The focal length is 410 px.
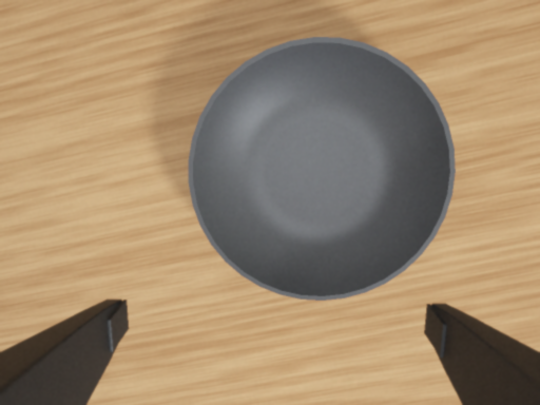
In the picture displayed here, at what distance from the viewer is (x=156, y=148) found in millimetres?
279

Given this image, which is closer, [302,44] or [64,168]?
[302,44]

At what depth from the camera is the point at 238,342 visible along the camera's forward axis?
30.6 centimetres

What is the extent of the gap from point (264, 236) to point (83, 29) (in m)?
0.180

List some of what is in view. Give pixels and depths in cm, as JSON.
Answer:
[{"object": "bowl", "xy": [322, 168], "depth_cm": 27.1}]

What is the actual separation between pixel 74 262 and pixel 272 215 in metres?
0.152

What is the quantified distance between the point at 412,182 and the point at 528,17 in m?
0.121

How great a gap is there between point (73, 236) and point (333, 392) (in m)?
0.227

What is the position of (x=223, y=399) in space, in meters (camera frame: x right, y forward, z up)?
(-0.037, 0.317, -0.154)

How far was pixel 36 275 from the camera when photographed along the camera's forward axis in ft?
1.000

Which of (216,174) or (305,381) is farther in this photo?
(305,381)

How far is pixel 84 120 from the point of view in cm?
27.8

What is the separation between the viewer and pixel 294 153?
0.270 m

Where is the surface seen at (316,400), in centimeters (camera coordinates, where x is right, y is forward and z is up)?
(3.6, 31.3, -15.2)

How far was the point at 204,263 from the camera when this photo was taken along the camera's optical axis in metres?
0.294

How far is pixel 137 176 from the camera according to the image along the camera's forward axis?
0.931ft

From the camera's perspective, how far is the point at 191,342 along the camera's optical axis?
0.309 metres

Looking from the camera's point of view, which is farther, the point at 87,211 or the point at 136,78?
the point at 87,211
